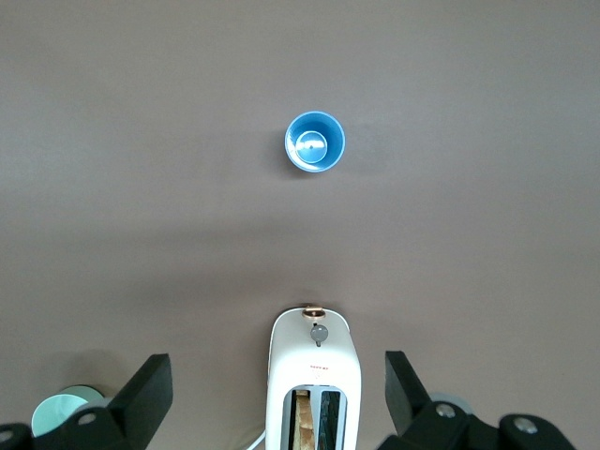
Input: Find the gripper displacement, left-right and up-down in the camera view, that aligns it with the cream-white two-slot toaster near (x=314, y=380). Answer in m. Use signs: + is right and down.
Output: [+0.030, +0.185]
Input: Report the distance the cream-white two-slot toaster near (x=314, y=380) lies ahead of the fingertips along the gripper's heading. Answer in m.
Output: 0.307
